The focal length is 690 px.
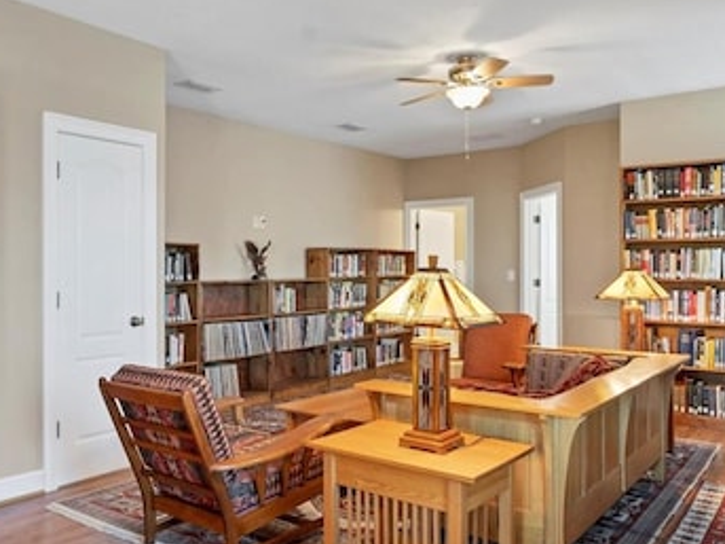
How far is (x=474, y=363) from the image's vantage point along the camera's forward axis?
5.01 meters

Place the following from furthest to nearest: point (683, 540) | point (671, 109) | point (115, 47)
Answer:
1. point (671, 109)
2. point (115, 47)
3. point (683, 540)

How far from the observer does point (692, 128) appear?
5.92 m

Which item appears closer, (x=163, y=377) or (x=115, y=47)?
(x=163, y=377)

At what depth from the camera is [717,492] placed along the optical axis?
414 cm

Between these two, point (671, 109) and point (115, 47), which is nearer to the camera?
point (115, 47)

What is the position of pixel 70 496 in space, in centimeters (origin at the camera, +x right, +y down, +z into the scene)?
(-164, 126, 369)

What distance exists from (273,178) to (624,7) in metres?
3.80

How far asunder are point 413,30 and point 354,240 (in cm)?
403

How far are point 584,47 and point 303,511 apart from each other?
340 cm

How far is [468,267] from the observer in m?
8.54

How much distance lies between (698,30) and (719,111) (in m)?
1.59

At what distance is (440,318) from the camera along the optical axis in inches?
101

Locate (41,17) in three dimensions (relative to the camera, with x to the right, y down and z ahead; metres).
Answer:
(-1.82, -1.44, 3.69)

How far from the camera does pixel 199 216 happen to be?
20.0 ft

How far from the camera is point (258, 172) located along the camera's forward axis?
6775 mm

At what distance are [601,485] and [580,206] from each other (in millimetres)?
4278

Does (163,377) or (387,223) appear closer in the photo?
(163,377)

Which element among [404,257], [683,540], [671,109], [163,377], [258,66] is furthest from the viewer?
[404,257]

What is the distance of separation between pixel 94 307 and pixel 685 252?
470cm

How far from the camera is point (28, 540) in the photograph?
3.07 metres

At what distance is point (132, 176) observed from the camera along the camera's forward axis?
4.25 meters

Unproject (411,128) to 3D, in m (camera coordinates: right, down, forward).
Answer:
(0.46, -1.45, 7.04)
